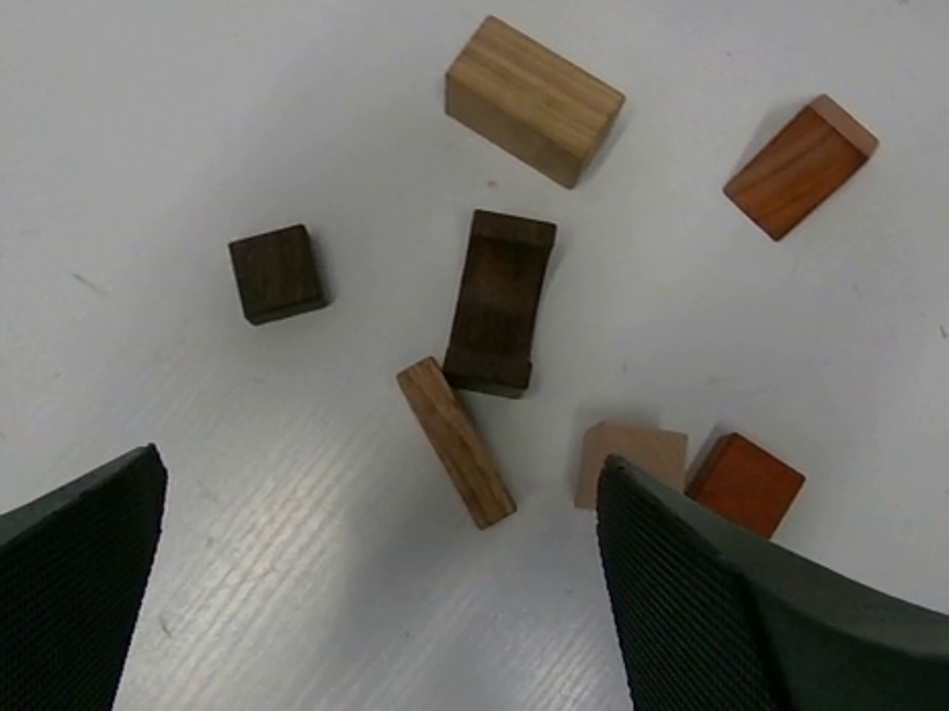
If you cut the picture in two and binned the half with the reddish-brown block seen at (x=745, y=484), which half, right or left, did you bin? Right.
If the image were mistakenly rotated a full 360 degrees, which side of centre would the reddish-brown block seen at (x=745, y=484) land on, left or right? Right.
